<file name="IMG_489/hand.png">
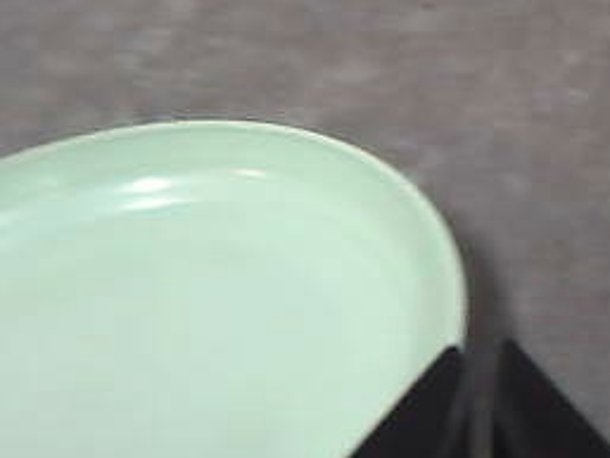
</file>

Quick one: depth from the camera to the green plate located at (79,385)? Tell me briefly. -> About 307 mm.
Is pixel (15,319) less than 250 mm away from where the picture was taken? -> Nope.
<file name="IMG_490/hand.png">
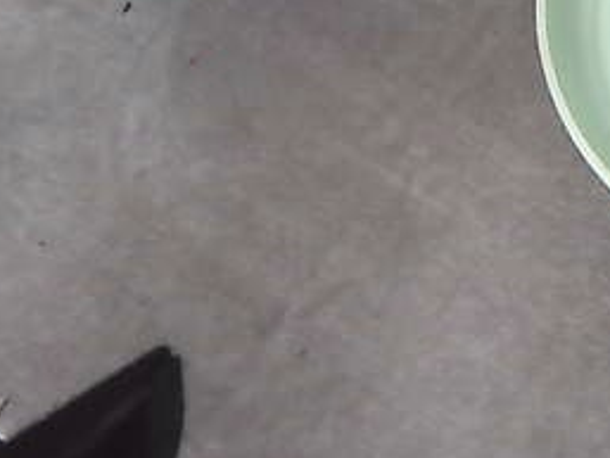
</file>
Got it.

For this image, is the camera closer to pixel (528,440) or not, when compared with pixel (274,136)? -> Yep.
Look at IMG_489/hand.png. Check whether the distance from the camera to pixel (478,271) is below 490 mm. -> Yep.
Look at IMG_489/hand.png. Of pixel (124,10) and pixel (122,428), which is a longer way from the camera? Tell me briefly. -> pixel (124,10)
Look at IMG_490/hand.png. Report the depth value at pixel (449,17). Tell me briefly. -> Depth: 373 mm.
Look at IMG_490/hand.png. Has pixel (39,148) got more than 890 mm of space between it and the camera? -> Nope.
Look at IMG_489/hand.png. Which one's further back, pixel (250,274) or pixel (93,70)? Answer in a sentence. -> Pixel (93,70), it's more distant.
